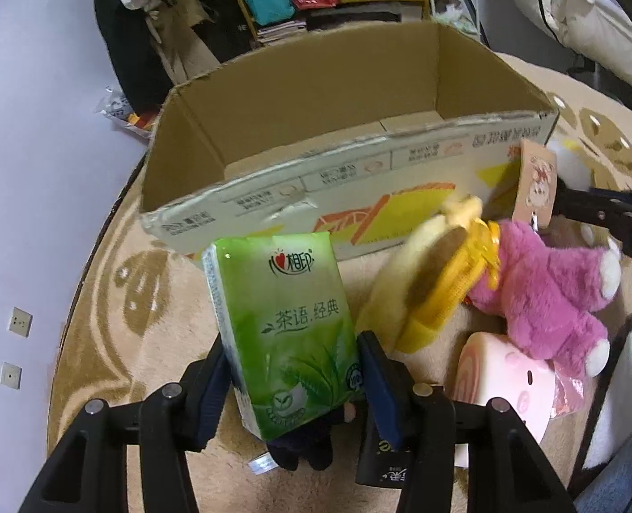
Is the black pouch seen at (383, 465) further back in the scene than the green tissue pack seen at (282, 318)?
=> Yep
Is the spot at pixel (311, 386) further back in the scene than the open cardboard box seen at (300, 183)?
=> Nope
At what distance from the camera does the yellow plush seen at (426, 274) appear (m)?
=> 0.119 m
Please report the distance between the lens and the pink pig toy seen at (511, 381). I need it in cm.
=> 10.2 cm
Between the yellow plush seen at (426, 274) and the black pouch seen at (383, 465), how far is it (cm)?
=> 11.0 cm
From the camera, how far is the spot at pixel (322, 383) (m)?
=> 0.093 m
